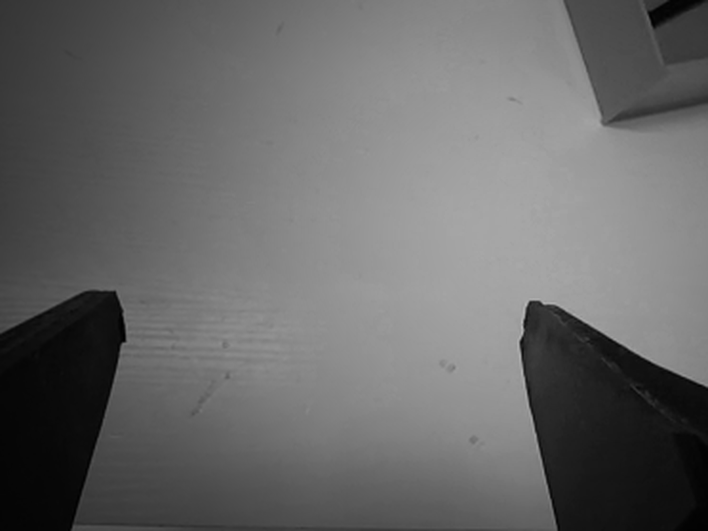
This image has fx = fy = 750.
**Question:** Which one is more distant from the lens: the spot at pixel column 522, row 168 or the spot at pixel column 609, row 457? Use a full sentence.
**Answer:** Between the spot at pixel column 522, row 168 and the spot at pixel column 609, row 457, the greater distance from the camera belongs to the spot at pixel column 522, row 168.

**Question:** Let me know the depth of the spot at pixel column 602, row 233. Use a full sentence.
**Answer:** Relative to the camera, the spot at pixel column 602, row 233 sits at a depth of 16.7 inches.

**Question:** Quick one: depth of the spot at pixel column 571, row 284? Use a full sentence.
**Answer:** The camera's distance to the spot at pixel column 571, row 284 comes out to 16.4 inches.

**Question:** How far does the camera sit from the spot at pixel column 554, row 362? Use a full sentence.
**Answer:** The image puts the spot at pixel column 554, row 362 at a depth of 5.0 inches.

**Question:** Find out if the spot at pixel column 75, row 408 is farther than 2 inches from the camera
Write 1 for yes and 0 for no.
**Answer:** 1

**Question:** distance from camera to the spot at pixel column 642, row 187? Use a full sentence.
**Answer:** Looking through the camera, the spot at pixel column 642, row 187 is about 17.0 inches away.

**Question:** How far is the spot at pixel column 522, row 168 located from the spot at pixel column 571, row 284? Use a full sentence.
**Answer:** The spot at pixel column 522, row 168 and the spot at pixel column 571, row 284 sit about 2.8 inches from each other.

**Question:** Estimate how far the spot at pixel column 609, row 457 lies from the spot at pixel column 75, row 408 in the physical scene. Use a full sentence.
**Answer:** The Euclidean distance from the spot at pixel column 75, row 408 to the spot at pixel column 609, row 457 measures 3.4 inches.

